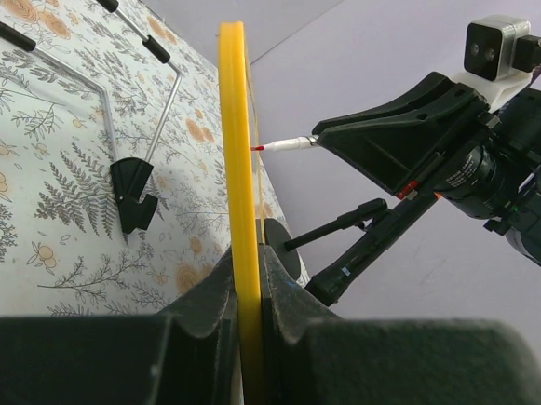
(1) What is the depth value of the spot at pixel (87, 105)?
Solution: 353 millimeters
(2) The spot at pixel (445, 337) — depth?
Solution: 33 millimeters
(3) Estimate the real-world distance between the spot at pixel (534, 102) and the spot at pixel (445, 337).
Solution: 384 millimeters
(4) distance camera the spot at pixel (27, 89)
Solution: 295 millimeters
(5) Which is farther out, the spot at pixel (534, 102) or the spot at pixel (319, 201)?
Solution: The spot at pixel (319, 201)
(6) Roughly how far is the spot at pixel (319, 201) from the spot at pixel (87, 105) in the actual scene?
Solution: 510 millimeters
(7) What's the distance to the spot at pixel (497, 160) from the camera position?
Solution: 343 millimeters
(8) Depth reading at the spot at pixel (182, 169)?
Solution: 463 millimeters
